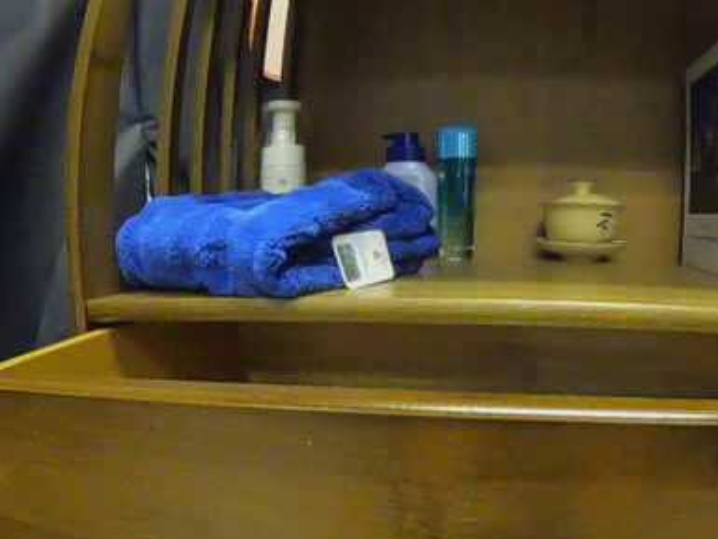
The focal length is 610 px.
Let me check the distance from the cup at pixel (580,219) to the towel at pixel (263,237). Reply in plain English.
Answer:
Close to 0.355 m.
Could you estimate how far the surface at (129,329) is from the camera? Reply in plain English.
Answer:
That's 0.384 m.
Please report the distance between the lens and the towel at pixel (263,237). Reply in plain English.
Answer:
That's 0.324 m.
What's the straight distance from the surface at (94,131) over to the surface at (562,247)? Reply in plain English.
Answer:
About 0.433 m.
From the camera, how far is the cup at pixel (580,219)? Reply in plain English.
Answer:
I'd say 0.563 m.
